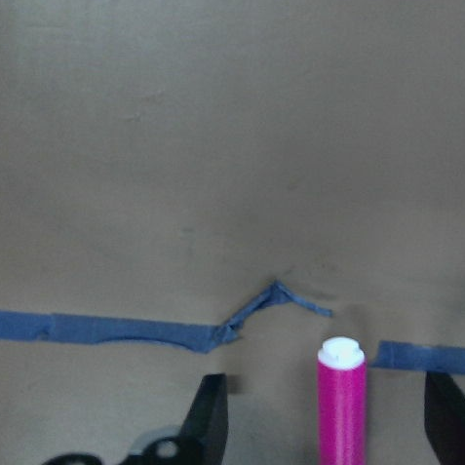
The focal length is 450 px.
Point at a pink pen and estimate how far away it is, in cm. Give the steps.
Pixel: (340, 357)
Opposite edges: (319, 400), (365, 400)
Apparent size = 365 - 319 = 46 px
Actual size ≈ 1.5 cm
Depth = focal length × actual size / apparent size = 450 × 1.5 / 46 = 14.7 cm
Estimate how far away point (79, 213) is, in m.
0.144
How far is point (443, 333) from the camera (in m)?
0.157
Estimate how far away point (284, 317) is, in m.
0.153
